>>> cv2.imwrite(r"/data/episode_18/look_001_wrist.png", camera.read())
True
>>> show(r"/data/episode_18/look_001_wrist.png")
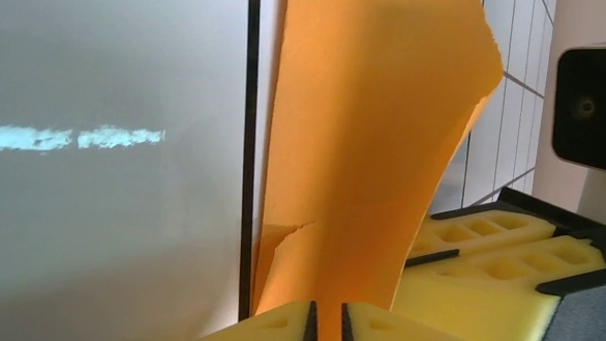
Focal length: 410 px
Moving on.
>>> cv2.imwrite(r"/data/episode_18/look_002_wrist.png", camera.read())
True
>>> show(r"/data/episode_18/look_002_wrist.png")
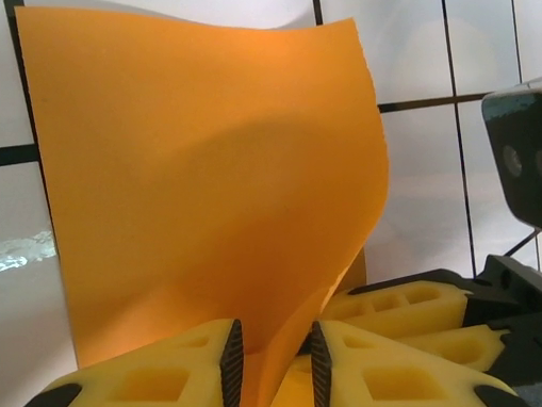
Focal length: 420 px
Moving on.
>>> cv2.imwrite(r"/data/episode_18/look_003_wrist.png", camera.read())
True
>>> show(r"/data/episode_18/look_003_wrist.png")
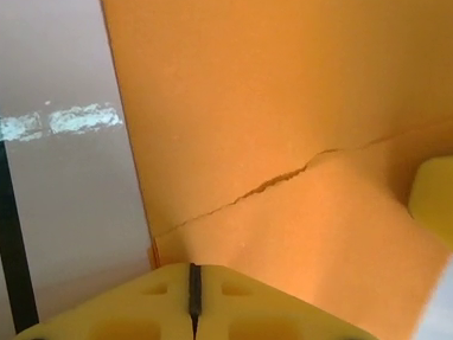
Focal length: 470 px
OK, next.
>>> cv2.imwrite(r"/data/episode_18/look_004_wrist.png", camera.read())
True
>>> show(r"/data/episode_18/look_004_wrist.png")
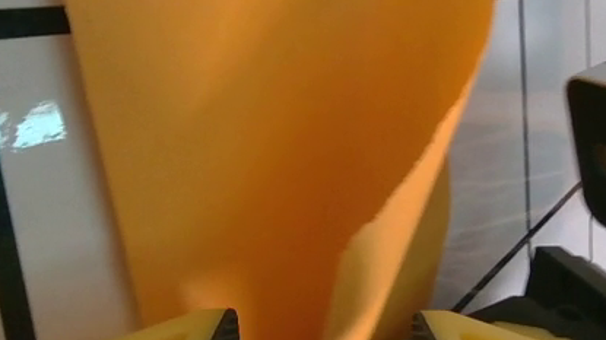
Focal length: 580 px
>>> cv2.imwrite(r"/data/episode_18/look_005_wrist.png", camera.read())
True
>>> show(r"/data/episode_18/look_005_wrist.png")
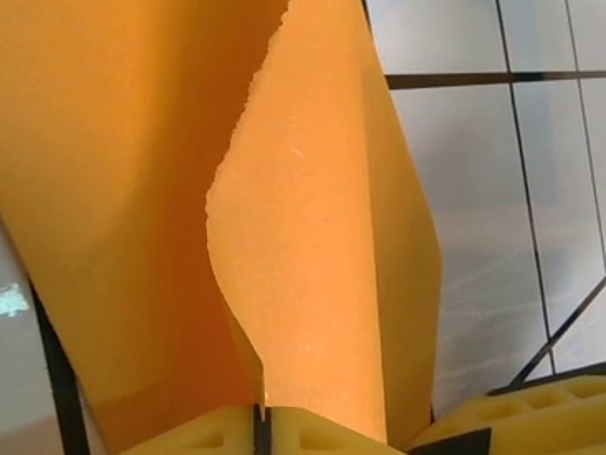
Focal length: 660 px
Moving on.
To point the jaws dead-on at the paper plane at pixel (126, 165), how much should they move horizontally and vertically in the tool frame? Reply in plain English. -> Centering the claw on the paper plane at pixel (126, 165) means moving it 0.8in left and 1.4in up.
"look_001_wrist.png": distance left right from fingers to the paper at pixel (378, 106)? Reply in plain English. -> Seen from the wrist camera, the paper at pixel (378, 106) is offset from the fingertips by 0.5in right.
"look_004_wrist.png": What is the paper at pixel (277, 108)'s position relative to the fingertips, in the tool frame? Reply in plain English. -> Relative to the gripper's fingertips, the paper at pixel (277, 108) is positioned 0.4in left, 0.9in up and 1.5in forward.
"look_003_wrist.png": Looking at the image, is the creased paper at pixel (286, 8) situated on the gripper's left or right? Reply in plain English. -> With respect to the fingers, the creased paper at pixel (286, 8) is located on the right.
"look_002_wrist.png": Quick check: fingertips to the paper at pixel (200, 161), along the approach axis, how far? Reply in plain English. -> Looking down the gripper's axis, the fingertips are behind the paper at pixel (200, 161) by 1.6in.
